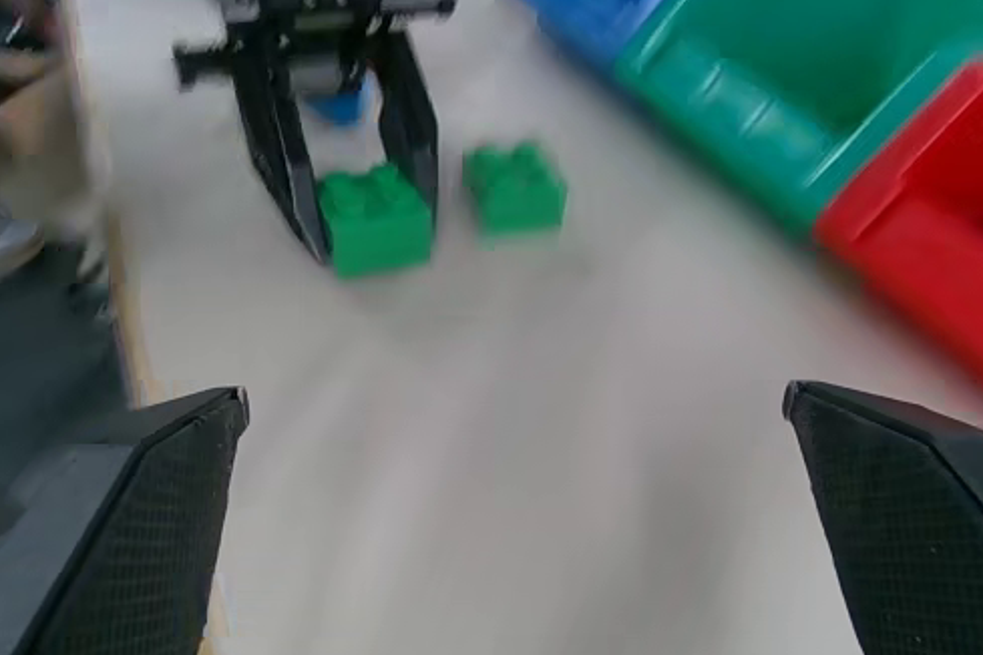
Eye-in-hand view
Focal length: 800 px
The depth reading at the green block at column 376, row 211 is 252 millimeters.
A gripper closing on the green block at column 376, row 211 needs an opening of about 32 millimeters.
